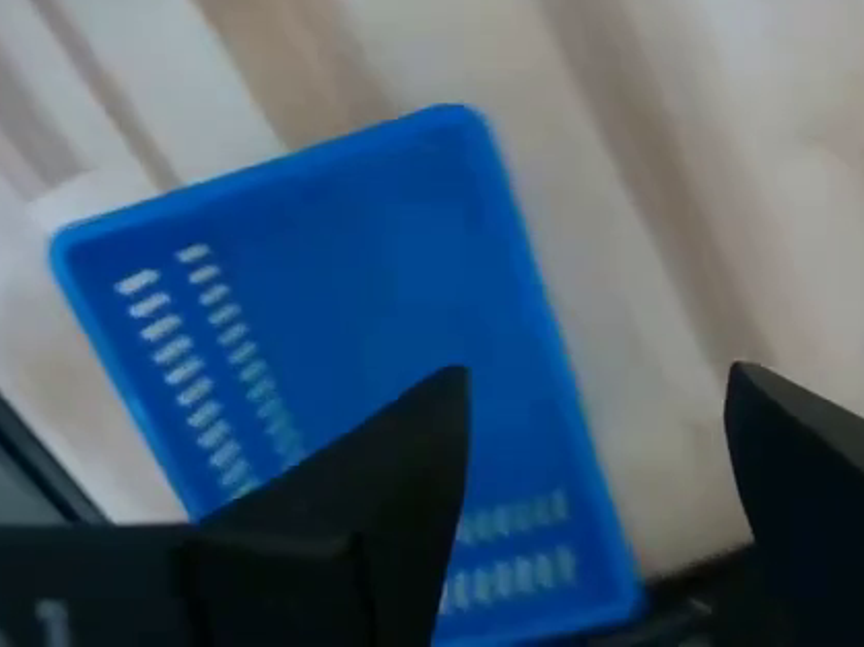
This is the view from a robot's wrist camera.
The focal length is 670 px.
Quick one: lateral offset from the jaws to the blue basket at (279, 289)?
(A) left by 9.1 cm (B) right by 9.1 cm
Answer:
(A)
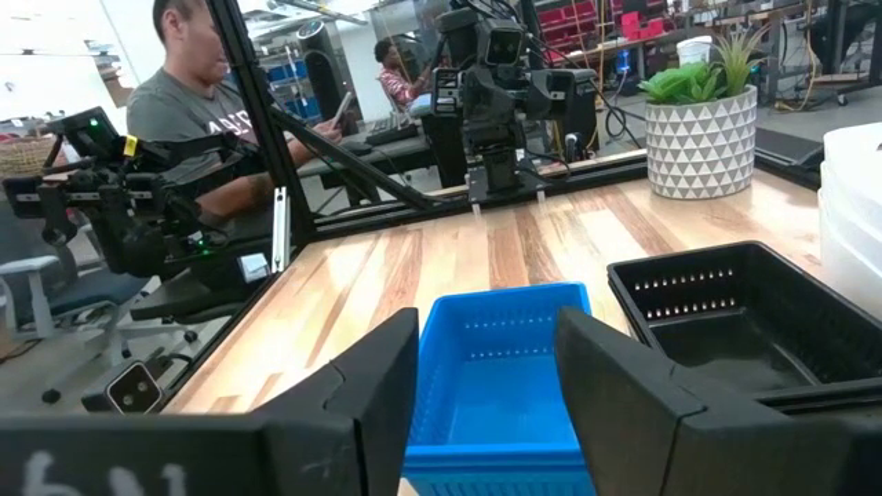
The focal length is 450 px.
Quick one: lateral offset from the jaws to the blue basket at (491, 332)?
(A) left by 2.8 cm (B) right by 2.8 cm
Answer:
(B)
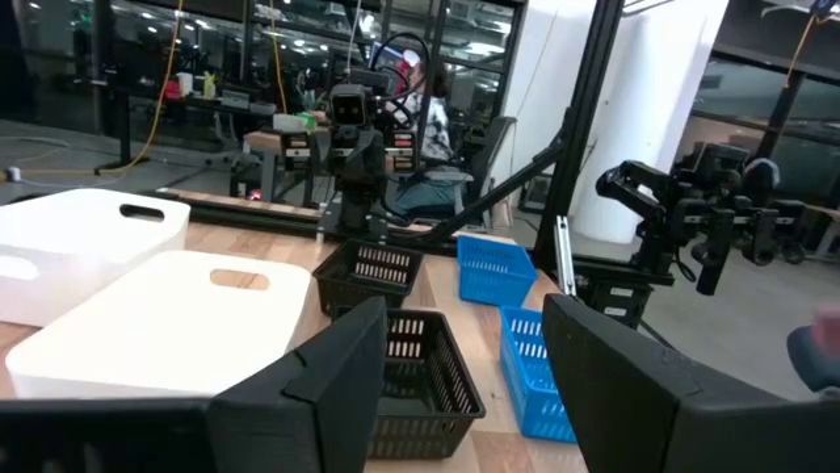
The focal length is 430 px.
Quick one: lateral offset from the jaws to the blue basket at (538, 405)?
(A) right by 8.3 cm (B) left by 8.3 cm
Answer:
(A)
